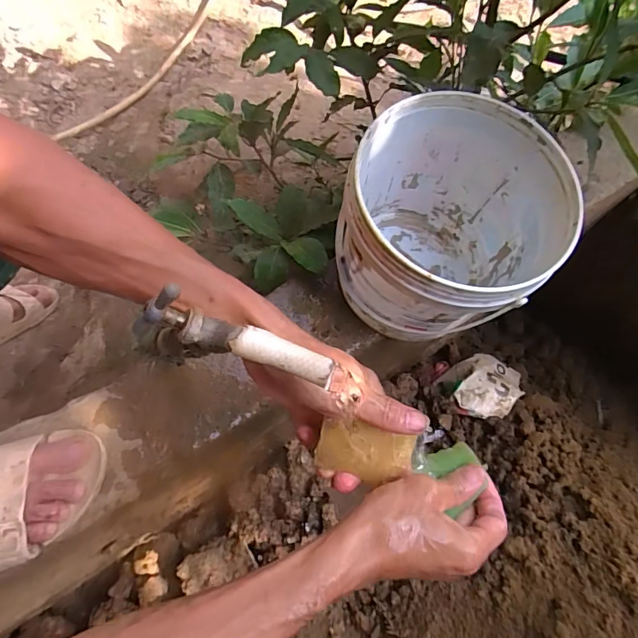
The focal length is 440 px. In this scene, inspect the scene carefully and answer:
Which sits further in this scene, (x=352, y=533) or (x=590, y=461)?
(x=590, y=461)

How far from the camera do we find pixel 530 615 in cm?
60.4

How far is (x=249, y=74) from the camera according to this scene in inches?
43.24

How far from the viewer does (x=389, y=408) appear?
1.056 ft

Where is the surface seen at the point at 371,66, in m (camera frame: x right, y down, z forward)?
(0.064, -0.313, 0.547)

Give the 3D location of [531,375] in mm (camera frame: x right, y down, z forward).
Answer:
(490, 131, 1017)

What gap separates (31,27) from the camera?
1192 millimetres

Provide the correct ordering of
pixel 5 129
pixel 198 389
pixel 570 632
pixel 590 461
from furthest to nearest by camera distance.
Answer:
pixel 590 461 > pixel 570 632 > pixel 198 389 > pixel 5 129

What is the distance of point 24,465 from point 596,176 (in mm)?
737

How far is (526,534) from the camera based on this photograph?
0.679 metres

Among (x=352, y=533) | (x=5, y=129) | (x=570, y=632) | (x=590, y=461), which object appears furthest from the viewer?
(x=590, y=461)

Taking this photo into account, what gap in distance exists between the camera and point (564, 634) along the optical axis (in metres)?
0.558

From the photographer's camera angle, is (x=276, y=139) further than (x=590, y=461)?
No

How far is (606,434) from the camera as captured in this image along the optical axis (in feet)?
2.837

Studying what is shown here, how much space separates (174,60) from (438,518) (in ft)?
4.142

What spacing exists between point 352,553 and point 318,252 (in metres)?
0.316

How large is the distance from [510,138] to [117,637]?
47.5cm

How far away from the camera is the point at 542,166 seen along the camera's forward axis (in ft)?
1.326

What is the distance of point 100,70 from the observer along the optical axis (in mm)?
1151

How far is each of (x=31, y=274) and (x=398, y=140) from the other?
2.543 feet

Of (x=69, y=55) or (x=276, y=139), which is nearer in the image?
(x=276, y=139)

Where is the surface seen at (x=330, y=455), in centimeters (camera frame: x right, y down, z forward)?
(0.9, 10.7, 34.7)

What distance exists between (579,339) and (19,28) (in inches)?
62.94
